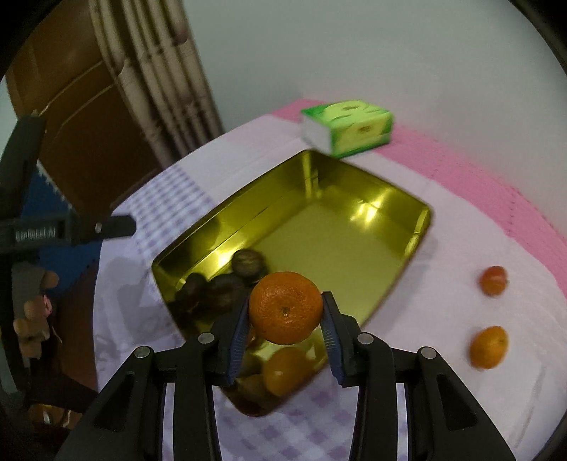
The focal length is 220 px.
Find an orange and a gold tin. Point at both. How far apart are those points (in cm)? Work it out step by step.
Orange: at (286, 303), depth ≈ 10.2 cm
Gold tin: at (323, 220), depth ≈ 24.9 cm
Offset in the image plane ≈ 7.0 cm
Depth offset = 24.9 - 10.2 = 14.7 cm
Distance = √(offset in the image plane² + depth offset²) = √(7.0² + 14.7²) = 16.3 cm
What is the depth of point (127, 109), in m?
0.71
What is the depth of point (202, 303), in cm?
18.7
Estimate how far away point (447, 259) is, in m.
0.19
